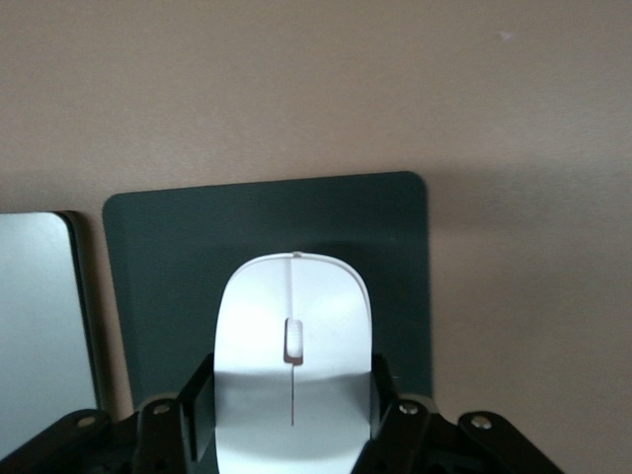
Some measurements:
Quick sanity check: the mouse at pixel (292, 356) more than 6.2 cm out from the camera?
Yes
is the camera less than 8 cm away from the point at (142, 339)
No
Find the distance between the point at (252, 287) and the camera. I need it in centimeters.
13.3 cm
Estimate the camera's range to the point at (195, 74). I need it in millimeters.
181 mm
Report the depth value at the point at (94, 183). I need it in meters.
0.190 m
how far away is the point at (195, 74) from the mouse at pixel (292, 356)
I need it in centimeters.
13.9 cm
